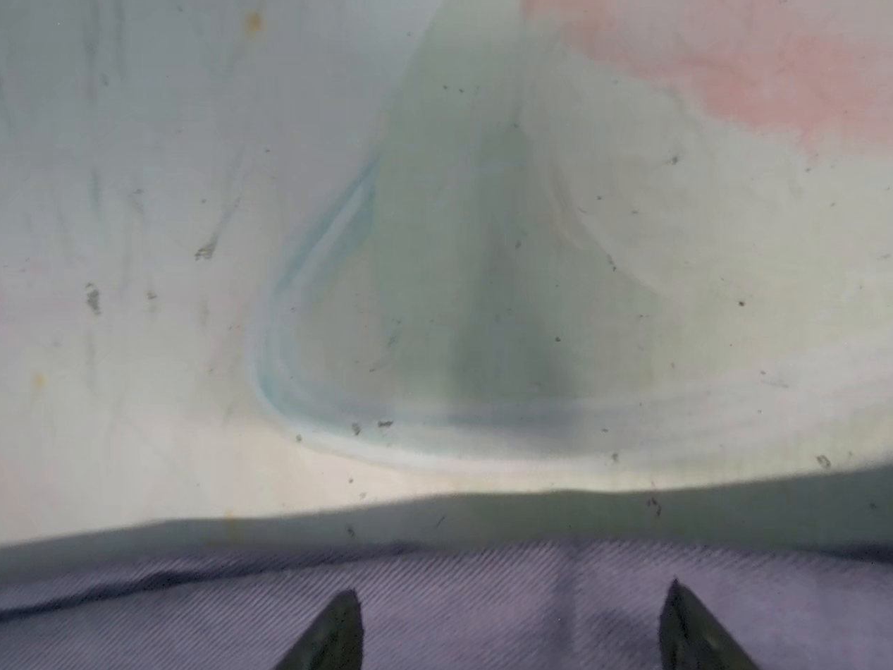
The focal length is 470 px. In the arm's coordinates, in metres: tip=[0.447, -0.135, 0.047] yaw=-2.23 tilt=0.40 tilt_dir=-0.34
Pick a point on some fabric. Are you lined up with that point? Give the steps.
Fabric: at (519, 629)
Spot straight below the gripper: (523, 516)
Error right in the image ≈ -0.001 m
Error up in the image ≈ -0.026 m
Image right, in the arm's axes = (cos(yaw), sin(yaw)) = (cos(-2.23), sin(-2.23)) = (-0.612, -0.790)
Image up, in the arm's axes = (-sin(yaw), cos(yaw)) = (0.790, -0.612)
Move = error right * image right + error up * image up = -0.001 * (-0.612, -0.790) + (-0.026) * (0.790, -0.612) = (-0.020, 0.017) m
New position = tip + move = (0.447, -0.135) + (-0.020, 0.017) = (0.427, -0.118) m
Distance to move = sqrt((-0.020)^2 + 0.017^2) = 0.026 m
Lined up (within 0.02 m)? 0.026 >= 0.02, so no
